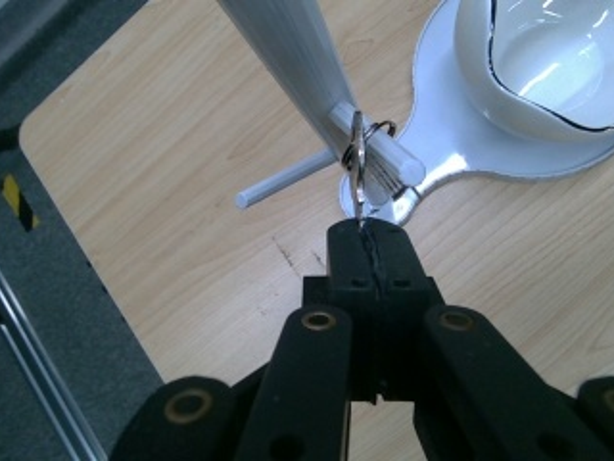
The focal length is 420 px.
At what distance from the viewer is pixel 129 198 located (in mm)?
386

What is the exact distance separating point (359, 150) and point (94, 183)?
1.171 feet

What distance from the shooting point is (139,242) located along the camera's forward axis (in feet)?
1.238

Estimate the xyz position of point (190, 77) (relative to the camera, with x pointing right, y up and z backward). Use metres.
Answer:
(-0.106, 0.140, -0.384)

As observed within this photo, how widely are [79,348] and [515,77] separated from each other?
121.0 centimetres

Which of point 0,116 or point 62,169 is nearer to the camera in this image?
point 62,169

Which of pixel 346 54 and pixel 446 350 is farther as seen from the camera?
pixel 346 54

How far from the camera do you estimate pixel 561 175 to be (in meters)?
0.293

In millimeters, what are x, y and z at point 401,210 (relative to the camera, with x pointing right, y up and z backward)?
(71, 15, -309)

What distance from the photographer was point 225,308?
349 millimetres

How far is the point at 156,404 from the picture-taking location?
0.058 meters

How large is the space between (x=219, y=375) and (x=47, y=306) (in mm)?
1059

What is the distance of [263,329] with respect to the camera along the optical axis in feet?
1.108

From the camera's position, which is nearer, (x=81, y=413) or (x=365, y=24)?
(x=365, y=24)

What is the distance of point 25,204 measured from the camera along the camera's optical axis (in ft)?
4.040

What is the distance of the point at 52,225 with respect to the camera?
3.932 feet

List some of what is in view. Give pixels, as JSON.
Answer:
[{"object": "metal ring", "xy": [355, 160]}]

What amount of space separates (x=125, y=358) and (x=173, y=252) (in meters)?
0.866
